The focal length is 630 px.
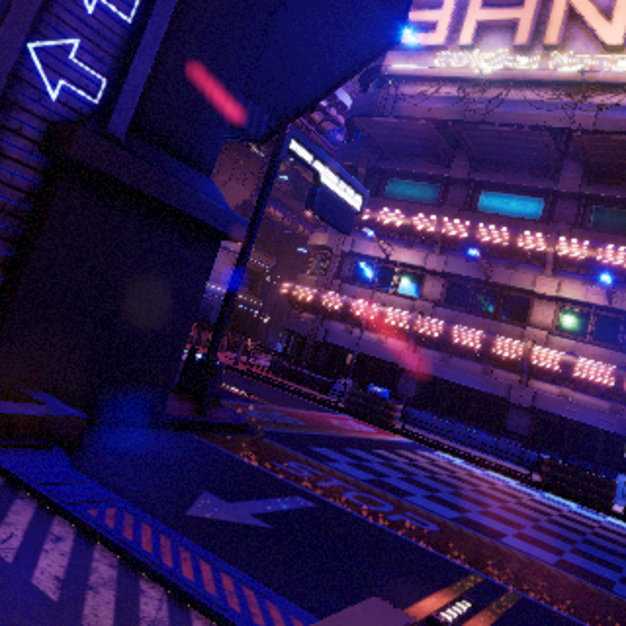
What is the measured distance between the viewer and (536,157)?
27063mm

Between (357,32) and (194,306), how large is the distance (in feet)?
28.8

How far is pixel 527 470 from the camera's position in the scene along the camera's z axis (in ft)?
84.5

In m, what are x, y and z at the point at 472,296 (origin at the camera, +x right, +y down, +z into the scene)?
(7.26, -1.00, 29.28)

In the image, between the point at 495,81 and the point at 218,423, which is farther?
the point at 495,81

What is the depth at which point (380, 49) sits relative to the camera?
648 inches

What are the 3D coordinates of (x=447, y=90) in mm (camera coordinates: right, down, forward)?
(6871, -11467, 30773)

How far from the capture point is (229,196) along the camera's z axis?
43749 millimetres

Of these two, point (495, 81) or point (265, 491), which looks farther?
point (495, 81)

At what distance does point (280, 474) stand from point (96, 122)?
6615 millimetres

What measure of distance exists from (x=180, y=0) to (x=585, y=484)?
19.5 m

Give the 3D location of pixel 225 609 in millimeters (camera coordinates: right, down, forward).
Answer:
(-705, 2275, 5480)

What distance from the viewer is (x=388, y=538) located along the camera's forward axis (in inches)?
379

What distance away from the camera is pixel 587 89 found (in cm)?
2724

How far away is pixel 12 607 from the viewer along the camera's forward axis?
15.0 feet

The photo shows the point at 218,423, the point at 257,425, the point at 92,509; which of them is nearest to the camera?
the point at 92,509

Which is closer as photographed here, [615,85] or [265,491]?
[265,491]

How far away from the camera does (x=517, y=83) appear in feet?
94.5

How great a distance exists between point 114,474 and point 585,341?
23188 mm

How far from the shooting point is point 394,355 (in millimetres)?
30085

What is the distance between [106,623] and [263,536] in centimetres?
314

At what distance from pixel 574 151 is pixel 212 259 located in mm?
22191

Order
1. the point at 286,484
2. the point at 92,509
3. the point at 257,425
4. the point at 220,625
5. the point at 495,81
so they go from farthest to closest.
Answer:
the point at 495,81, the point at 257,425, the point at 286,484, the point at 92,509, the point at 220,625
